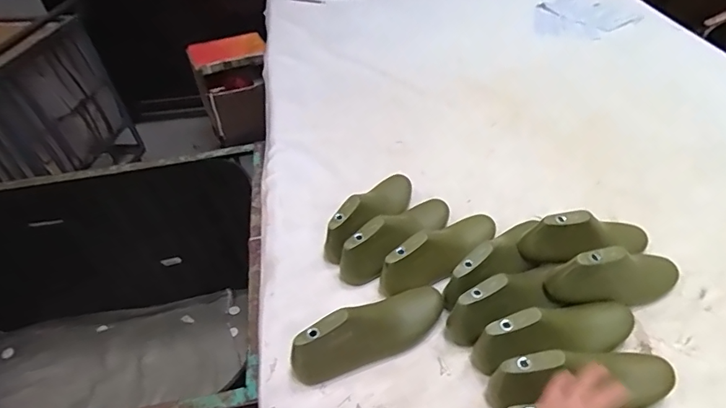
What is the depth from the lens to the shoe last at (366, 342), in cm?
66.3
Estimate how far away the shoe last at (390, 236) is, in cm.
81.8
